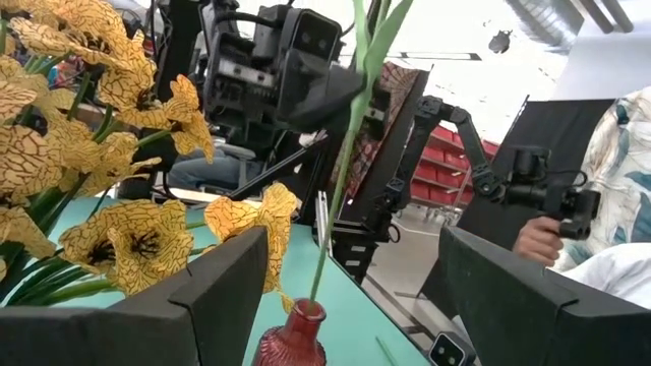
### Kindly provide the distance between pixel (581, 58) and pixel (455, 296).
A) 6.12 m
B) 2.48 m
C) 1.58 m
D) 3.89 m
D

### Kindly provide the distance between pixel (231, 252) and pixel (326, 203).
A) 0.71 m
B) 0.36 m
A

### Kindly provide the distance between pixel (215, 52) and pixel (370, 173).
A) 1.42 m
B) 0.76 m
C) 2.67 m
C

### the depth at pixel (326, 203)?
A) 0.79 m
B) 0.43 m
A

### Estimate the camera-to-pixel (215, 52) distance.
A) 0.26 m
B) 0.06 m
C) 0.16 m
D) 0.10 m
A

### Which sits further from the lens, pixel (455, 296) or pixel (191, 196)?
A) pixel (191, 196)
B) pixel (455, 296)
A

